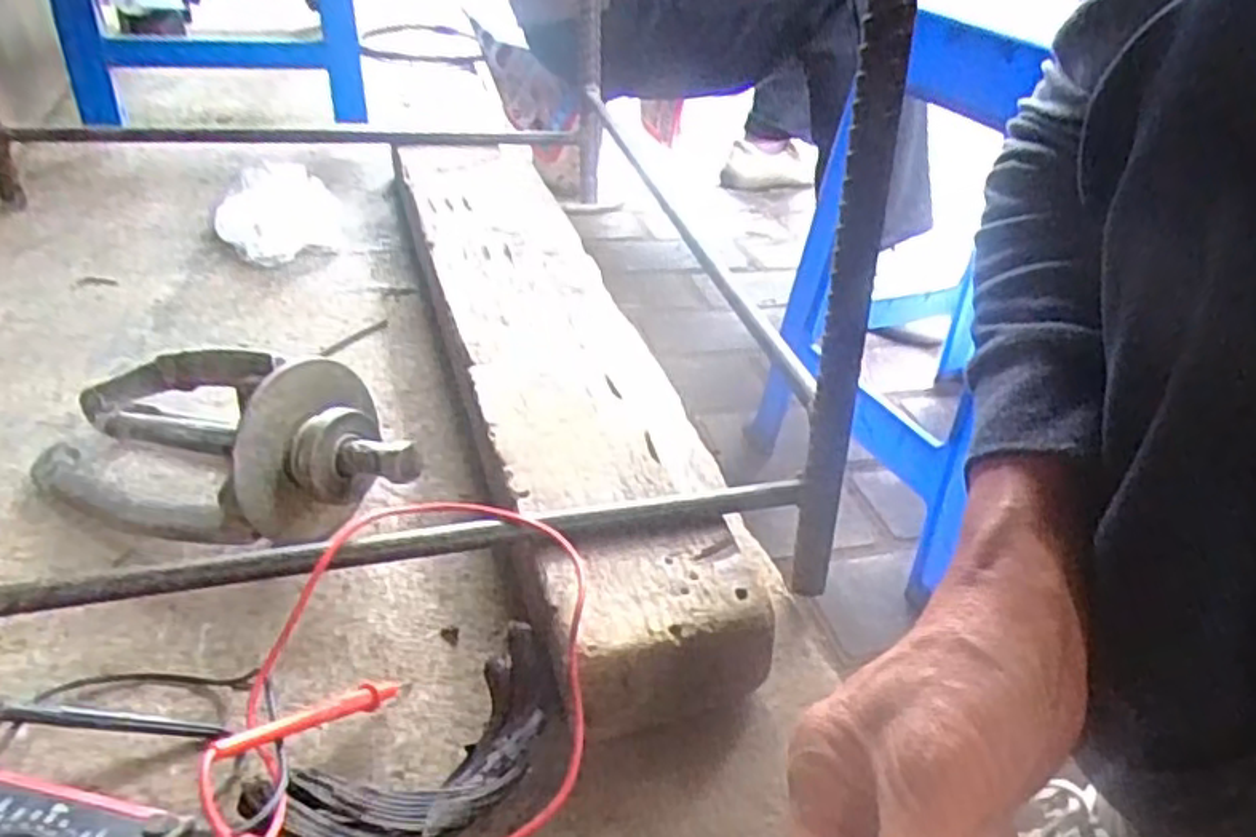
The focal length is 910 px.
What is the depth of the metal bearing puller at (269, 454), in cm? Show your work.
Opposite edges: (30, 470), (421, 470)
True span ≈ 21.0 cm
Apparent span = 421 − 30 = 391 px
Depth = focal length × true span ÷ apparent span = 910 × 21.0 ÷ 391 = 48.9 cm
